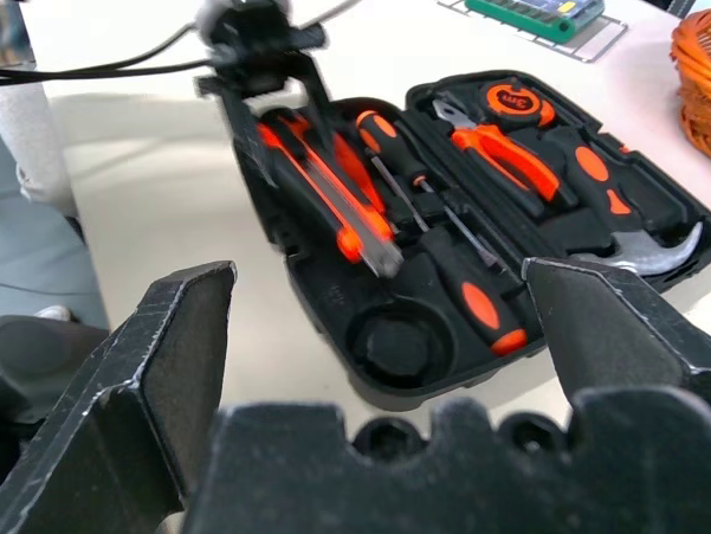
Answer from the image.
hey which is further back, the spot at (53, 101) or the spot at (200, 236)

The spot at (53, 101).

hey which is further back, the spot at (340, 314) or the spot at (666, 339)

The spot at (340, 314).

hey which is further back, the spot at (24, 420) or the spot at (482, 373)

The spot at (24, 420).

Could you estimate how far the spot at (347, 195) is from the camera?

26.5 centimeters.

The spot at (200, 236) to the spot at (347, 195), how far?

10.8 centimeters.

